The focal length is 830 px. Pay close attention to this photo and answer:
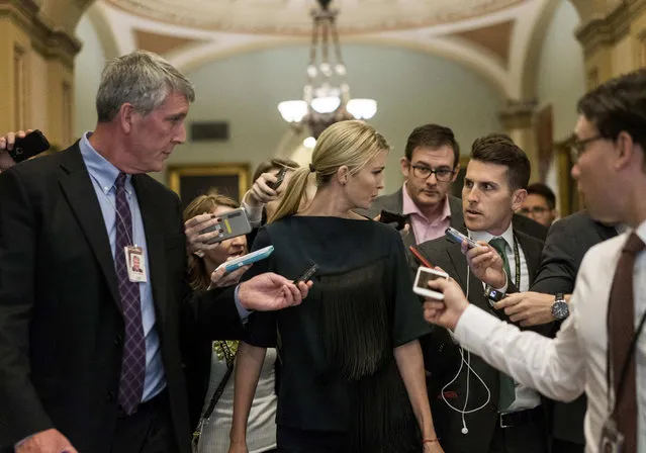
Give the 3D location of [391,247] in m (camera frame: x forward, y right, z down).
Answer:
(2.78, 0.23, 0.07)

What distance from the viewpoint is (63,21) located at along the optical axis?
8.74 m

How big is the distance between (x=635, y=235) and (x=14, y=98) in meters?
6.58

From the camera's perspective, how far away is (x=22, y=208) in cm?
219

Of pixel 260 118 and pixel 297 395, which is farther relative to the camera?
pixel 260 118

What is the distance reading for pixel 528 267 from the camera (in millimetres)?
3188

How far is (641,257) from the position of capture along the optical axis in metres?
1.75

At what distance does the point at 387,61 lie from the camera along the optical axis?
47.5 ft

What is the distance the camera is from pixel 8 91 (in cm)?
694

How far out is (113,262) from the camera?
230 centimetres

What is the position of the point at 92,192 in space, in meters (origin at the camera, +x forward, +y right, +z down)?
(2.34, -0.65, -0.10)

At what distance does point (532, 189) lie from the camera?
643 centimetres

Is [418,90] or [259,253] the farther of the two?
[418,90]

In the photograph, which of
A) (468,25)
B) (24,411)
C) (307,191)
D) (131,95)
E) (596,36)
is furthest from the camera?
(468,25)

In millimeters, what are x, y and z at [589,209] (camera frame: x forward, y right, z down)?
(1865, 600, -37)

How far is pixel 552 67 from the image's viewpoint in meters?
12.7

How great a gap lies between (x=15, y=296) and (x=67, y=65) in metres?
7.22

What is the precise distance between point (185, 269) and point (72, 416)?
23.8 inches

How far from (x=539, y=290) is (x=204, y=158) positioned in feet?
39.0

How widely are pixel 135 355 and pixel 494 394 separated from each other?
1316 millimetres

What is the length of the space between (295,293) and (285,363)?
0.32 m

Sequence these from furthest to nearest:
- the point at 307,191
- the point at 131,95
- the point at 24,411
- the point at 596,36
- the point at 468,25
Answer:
the point at 468,25 → the point at 596,36 → the point at 307,191 → the point at 131,95 → the point at 24,411
